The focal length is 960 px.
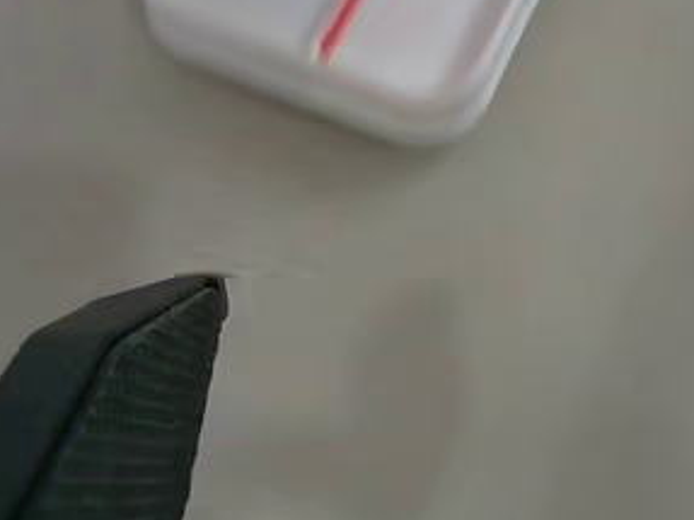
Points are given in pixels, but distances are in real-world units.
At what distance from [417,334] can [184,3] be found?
0.316 feet

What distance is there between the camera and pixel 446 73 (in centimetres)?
23.0

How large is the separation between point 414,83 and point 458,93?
11mm

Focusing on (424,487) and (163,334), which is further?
(424,487)

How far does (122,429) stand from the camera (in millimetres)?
78

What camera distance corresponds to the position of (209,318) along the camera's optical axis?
4.07 inches

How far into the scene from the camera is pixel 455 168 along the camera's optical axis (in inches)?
9.01

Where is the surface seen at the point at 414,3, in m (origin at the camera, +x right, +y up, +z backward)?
(0.017, 0.064, -0.238)

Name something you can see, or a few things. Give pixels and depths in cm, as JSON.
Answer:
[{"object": "case", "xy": [438, 56], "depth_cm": 23.2}]

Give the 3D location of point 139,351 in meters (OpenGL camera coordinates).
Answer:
(-0.017, -0.008, -0.082)

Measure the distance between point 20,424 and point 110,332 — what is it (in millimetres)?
13

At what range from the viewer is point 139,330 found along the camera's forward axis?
0.274 ft

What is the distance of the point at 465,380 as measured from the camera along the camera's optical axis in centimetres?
20.8

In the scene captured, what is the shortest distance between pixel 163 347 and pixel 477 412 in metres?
0.128

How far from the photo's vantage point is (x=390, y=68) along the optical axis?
230 mm

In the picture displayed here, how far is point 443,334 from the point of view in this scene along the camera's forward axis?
0.213 metres
